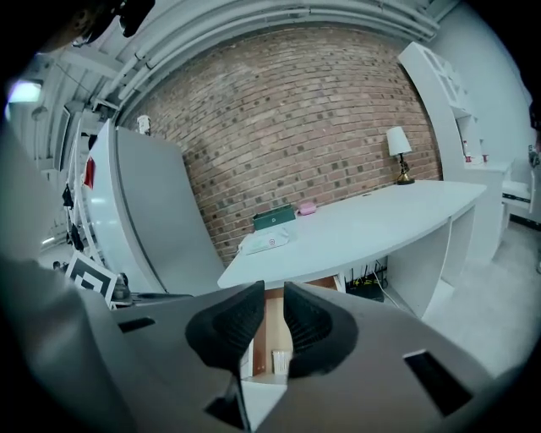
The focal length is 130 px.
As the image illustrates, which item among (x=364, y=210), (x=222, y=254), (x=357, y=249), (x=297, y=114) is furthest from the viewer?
(x=222, y=254)

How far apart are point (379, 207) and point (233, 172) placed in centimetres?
89.4

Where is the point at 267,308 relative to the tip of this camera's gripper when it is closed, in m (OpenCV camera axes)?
(-0.011, 0.317, 0.346)

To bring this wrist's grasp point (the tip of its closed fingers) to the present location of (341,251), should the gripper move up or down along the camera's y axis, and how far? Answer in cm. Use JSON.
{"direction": "down", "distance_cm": 3.7}

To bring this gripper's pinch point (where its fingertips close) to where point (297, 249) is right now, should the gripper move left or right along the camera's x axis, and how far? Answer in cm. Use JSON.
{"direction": "right", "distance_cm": 8.9}

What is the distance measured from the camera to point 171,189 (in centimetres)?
65.5

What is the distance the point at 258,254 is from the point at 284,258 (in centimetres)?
11.8

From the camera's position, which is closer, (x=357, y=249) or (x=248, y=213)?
(x=357, y=249)

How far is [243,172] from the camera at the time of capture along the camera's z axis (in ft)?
2.822

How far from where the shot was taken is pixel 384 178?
76.4cm

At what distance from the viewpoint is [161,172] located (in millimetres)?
594

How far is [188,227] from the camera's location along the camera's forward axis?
2.401 feet

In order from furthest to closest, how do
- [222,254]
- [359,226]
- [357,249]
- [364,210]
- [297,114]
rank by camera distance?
[222,254] → [297,114] → [364,210] → [359,226] → [357,249]

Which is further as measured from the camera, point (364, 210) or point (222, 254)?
point (222, 254)

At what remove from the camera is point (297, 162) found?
2.669 feet

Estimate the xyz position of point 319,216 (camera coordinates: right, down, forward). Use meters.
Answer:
(0.257, -0.004, 0.659)

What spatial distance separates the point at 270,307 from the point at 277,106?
118.6 centimetres

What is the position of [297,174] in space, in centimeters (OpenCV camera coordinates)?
(17.6, -28.6, 83.0)

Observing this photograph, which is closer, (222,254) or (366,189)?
(366,189)

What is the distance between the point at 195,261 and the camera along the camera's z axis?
71.2 centimetres

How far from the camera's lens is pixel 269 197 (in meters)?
0.882

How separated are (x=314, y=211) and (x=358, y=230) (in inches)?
14.99

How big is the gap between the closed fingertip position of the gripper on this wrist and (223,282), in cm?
29.9

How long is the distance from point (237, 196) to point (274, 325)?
0.794 m

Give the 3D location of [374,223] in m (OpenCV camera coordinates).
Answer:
(0.350, 0.023, 0.370)

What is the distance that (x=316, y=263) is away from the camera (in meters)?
0.296

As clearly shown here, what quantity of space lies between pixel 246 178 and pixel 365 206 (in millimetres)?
751
